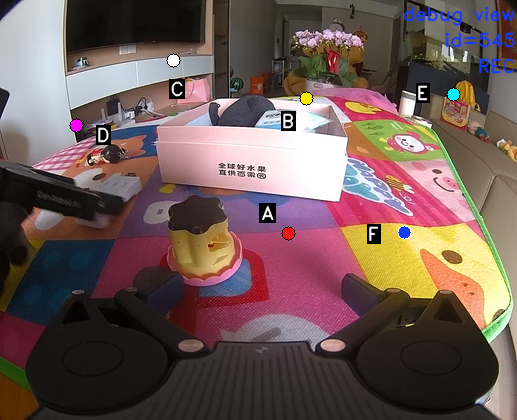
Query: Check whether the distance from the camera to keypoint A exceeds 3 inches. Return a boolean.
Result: True
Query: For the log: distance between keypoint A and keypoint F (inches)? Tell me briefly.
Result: Around 4.5 inches.
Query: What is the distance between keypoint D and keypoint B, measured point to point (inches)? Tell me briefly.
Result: 55.3 inches or so.
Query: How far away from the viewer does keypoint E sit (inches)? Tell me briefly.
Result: Close to 57.4 inches.
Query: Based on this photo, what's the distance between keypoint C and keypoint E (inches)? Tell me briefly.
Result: Around 96.4 inches.
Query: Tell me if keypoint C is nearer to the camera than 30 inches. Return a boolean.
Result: False
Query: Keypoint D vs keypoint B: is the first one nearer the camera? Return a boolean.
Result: False
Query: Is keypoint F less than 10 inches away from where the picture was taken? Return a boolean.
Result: True
